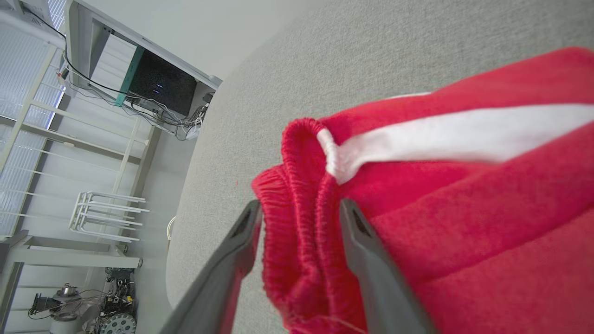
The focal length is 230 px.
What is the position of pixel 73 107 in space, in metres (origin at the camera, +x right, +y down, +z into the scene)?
(-2.186, -0.773, 2.140)

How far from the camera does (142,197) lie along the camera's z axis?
2349 millimetres

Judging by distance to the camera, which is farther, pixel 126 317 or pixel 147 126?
pixel 147 126

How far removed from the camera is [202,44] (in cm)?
83.7

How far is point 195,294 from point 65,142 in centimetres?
305.2

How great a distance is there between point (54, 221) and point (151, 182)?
35.33 inches

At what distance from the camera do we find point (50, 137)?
80.64 inches

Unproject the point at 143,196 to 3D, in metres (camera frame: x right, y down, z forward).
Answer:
(-1.590, 0.107, 2.343)

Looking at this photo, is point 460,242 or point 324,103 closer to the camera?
point 460,242

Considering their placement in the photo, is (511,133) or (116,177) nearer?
(511,133)

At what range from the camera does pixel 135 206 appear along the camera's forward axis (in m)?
2.199

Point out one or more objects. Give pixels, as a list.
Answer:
- ribbed red waistband (301, 185)

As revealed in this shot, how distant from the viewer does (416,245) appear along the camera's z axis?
0.310ft

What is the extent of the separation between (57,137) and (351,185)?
3061 millimetres

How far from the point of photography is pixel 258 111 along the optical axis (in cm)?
29.3

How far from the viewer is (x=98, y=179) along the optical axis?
2263mm

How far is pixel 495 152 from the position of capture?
9.1 cm
